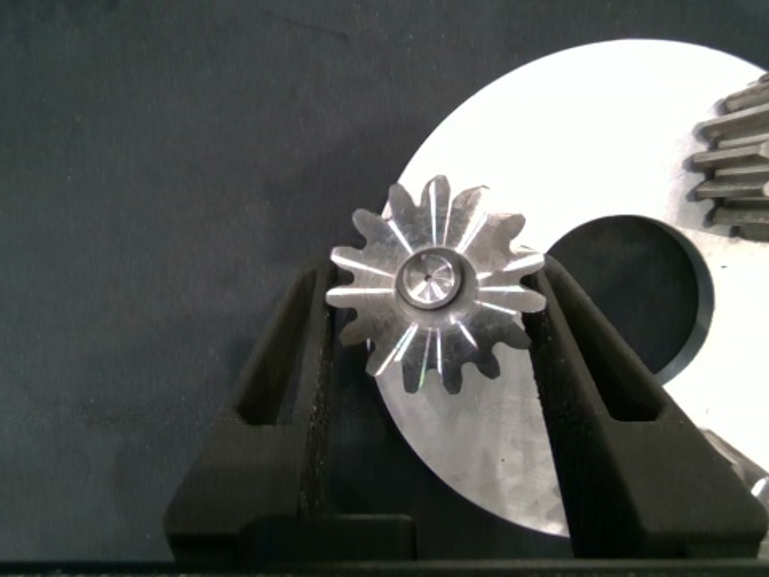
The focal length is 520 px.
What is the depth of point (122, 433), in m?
0.16
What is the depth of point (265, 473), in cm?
7.0
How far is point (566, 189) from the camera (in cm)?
12.8
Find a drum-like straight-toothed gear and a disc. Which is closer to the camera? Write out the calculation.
Drum-like straight-toothed gear: at (436, 294), depth ≈ 10.4 cm
Disc: at (571, 137), depth ≈ 12.6 cm
Compare the depths: 10.4 < 12.6
Closer to the camera: drum-like straight-toothed gear
